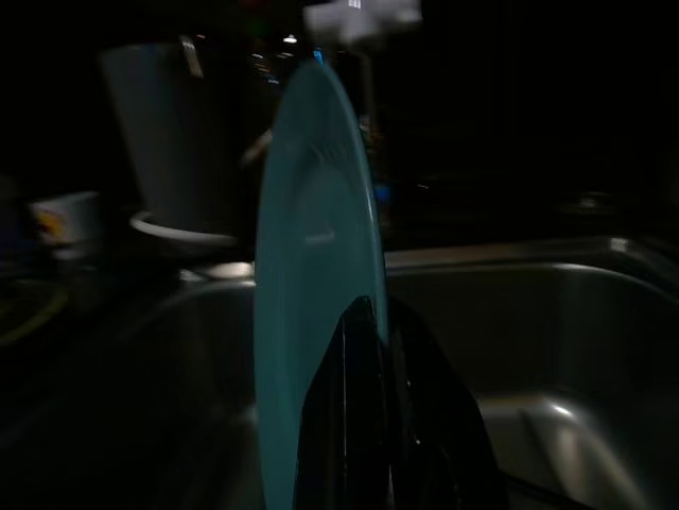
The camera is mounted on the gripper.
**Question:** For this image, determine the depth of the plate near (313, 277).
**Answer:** About 19.2 cm.

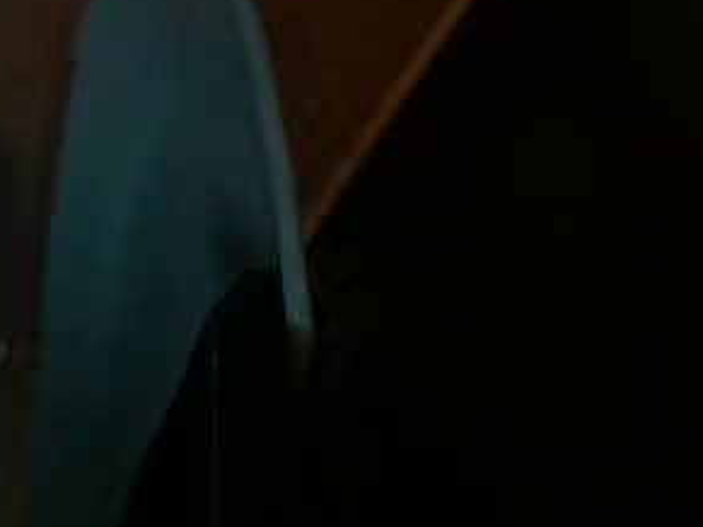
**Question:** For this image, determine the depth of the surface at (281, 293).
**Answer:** About 10.0 cm.

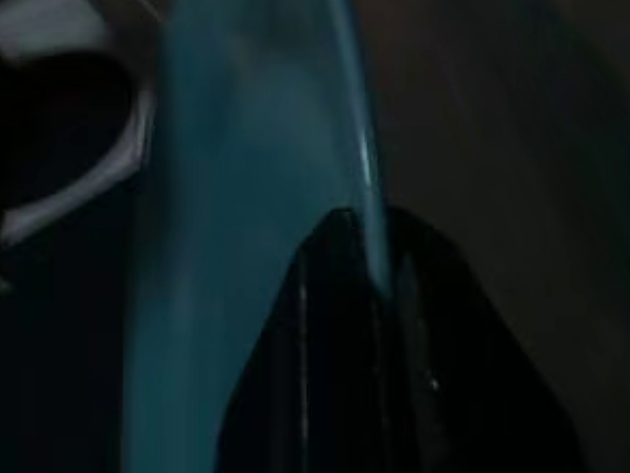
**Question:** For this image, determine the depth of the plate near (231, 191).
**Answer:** About 19.6 cm.

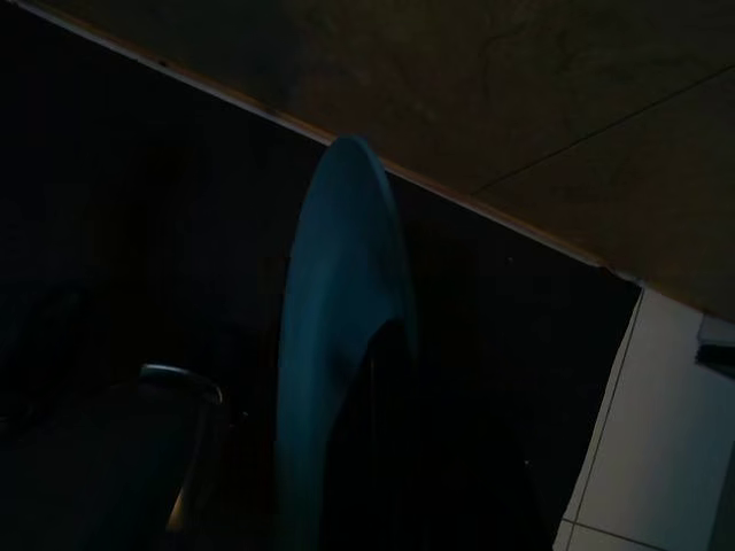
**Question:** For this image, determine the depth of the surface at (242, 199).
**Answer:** About 64.8 cm.

